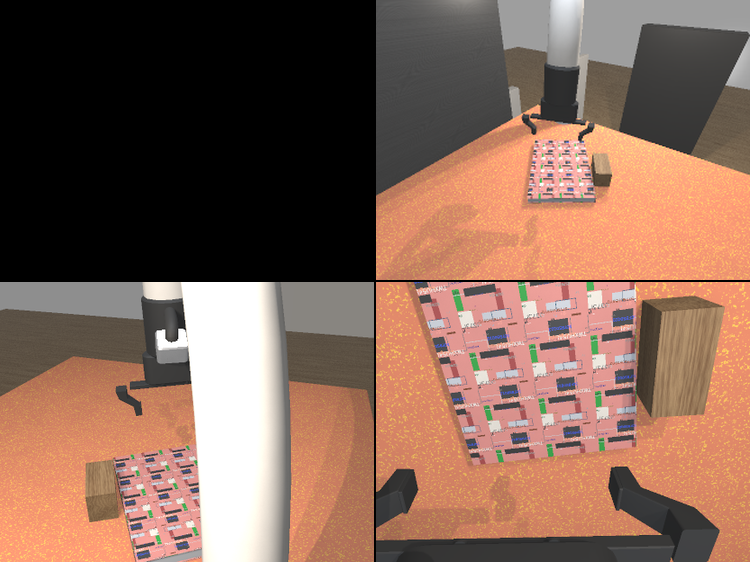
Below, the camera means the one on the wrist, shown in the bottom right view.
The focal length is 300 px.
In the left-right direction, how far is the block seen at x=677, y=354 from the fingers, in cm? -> 11.8 centimetres to the right.
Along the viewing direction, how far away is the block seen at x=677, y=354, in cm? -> About 22.1 centimetres.
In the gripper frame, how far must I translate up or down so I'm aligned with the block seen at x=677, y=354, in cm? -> 4.0 centimetres up.
